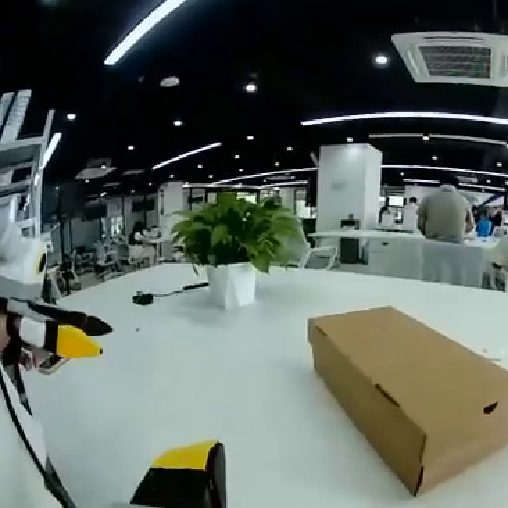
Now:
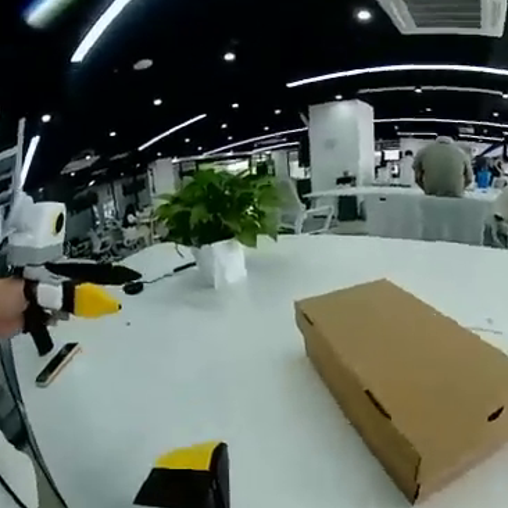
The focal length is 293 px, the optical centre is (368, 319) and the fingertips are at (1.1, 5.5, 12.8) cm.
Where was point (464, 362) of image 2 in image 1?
[461, 368]
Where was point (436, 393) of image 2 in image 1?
[438, 389]
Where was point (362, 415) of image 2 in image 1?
[369, 413]
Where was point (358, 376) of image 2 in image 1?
[368, 374]
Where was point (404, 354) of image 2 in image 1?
[409, 360]
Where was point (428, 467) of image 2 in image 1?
[434, 446]
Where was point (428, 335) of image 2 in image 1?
[429, 347]
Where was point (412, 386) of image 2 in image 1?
[417, 383]
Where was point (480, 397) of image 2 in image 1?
[477, 394]
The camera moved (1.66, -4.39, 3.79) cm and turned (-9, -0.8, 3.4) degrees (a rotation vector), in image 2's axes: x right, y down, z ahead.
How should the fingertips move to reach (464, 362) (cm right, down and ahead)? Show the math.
Match in image 1: (461, 368)
Lens distortion: small
With the camera's turn undone = (461, 368) rotated by (9, 0.8, -3.4) degrees = (466, 316)
Shift in y = 316 - 362 = -46 px
Pixels from centre = 316 - 319 = -3 px
Depth = (focal length * move down - pixels from centre * move ahead) / shift = (293 * (-4.39) - (-3) * 3.79) / (-46) = (-1286.27 - (-11.37)) / (-46) = -1274.9 / (-46) = 27.7 cm
Right of the camera ~ 9.5 cm
Down from the camera ~ 4.3 cm
From the fingertips = (right, down, depth) - fingertips = (9.5, 4.3, 27.7) - (1.1, 5.5, 12.8) = (8.4, -1.2, 14.9) cm
Between the fingers? no
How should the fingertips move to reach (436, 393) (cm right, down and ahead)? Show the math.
Match in image 1: (438, 389)
Lens distortion: small
With the camera's turn undone = (438, 389) rotated by (9, 0.8, -3.4) degrees = (443, 338)
Shift in y = 338 - 393 = -55 px
Pixels from centre = 338 - 319 = 19 px
Depth = (focal length * move down - pixels from centre * move ahead) / shift = (293 * (-4.39) - 19 * 3.79) / (-55) = (-1286.27 - 72.01) / (-55) = -1358.28 / (-55) = 24.7 cm
Right of the camera ~ 6.0 cm
Down from the camera ~ 6.5 cm
From the fingertips = (right, down, depth) - fingertips = (6.0, 6.5, 24.7) - (1.1, 5.5, 12.8) = (4.9, 1.0, 11.9) cm
Between the fingers? no
